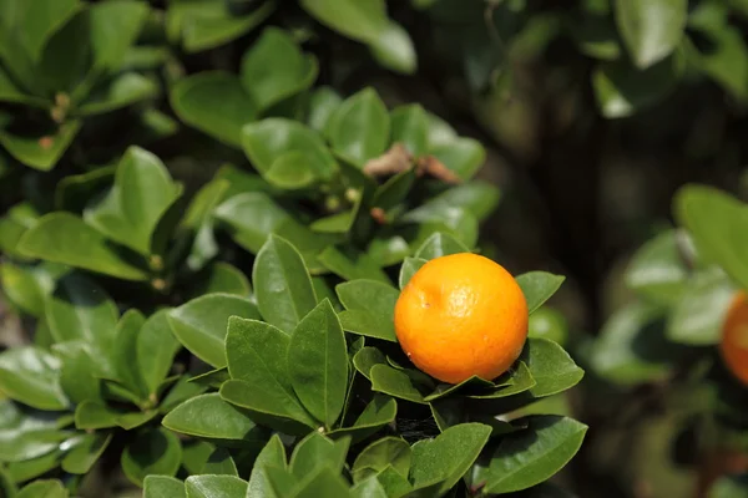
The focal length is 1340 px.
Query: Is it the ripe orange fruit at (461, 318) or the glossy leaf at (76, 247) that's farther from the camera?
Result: glossy leaf
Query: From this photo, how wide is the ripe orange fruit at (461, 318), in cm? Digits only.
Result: 3.4
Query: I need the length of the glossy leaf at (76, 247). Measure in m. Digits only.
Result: 0.039
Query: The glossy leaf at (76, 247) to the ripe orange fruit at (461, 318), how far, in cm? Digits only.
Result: 13.9
